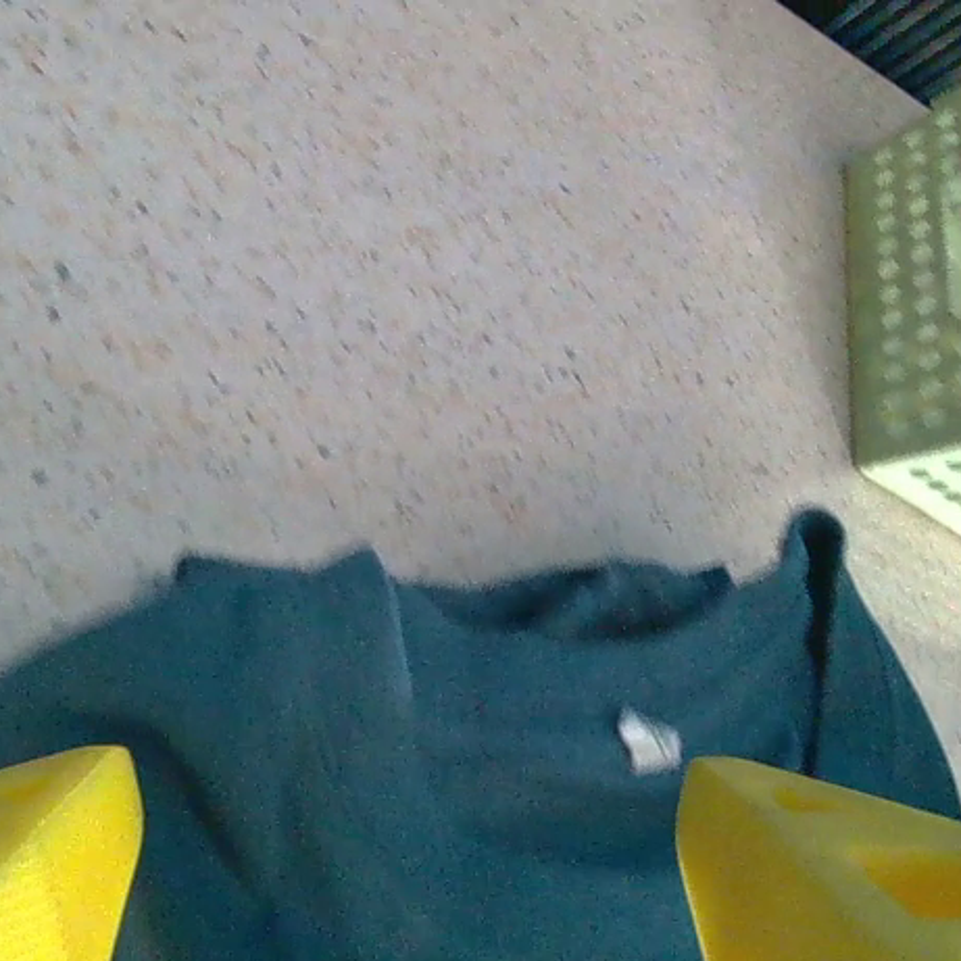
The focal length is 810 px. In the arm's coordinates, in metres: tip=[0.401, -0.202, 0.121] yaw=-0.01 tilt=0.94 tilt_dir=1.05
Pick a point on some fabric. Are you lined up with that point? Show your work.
Fabric: at (403, 807)
Going straight down, the gripper lands at: (135, 776)
Offset right in the image ≈ 0.023 m
Offset up in the image ≈ -0.003 m
Image right, in the arm's axes = (cos(yaw), sin(yaw)) = (cos(-0.01), sin(-0.01)) = (1.000, -0.010)
Image up, in the arm's axes = (-sin(yaw), cos(yaw)) = (0.010, 1.000)
Move = offset right × image right + offset up × image up = 0.023 × (1.000, -0.010) + (-0.003) × (0.010, 1.000) = (0.023, -0.003) m
New position = tip + move = (0.401, -0.202) + (0.023, -0.003) = (0.424, -0.205) m
Distance to move = √(0.023² + (-0.003)²) = 0.023 m
Lined up (within 0.02 m)? 0.023 ≥ 0.02, so no
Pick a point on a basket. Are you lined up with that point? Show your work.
Basket: at (953, 207)
Going straight down, the gripper lands at: (135, 776)
Offset right in the image ≈ 0.328 m
Offset up in the image ≈ 0.247 m
Image right, in the arm's axes = (cos(yaw), sin(yaw)) = (cos(-0.01), sin(-0.01)) = (1.000, -0.010)
Image up, in the arm's axes = (-sin(yaw), cos(yaw)) = (0.010, 1.000)
Move = offset right × image right + offset up × image up = 0.328 × (1.000, -0.010) + 0.247 × (0.010, 1.000) = (0.330, 0.244) m
New position = tip + move = (0.401, -0.202) + (0.330, 0.244) = (0.731, 0.042) m
Distance to move = √(0.330² + 0.244²) = 0.410 m
Lined up (within 0.02 m)? 0.410 ≥ 0.02, so no
